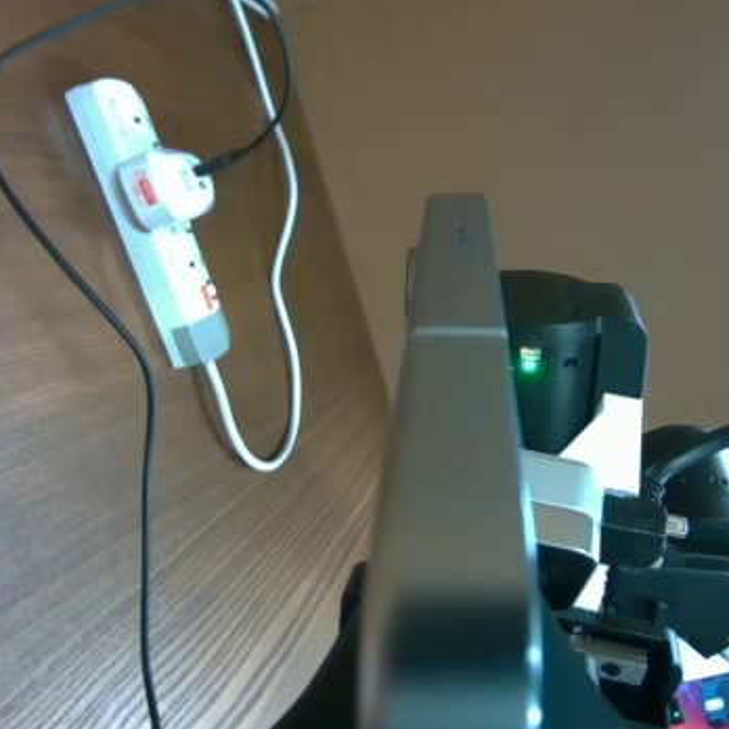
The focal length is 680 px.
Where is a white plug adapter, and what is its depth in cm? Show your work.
Pixel: (168, 193)
Edges: (151, 150), (183, 221)
Apparent size = sqrt((183 - 151)^2 + (221 - 150)^2) = 78 px
Real size: about 4.8 cm
Distance from the camera = focal length * real size / apparent size = 680 * 4.8 / 78 = 41.8 cm
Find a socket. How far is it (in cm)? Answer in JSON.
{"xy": [107, 107], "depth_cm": 44.7}
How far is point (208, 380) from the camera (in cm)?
53.0
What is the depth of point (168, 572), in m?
0.439
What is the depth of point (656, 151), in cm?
79.6
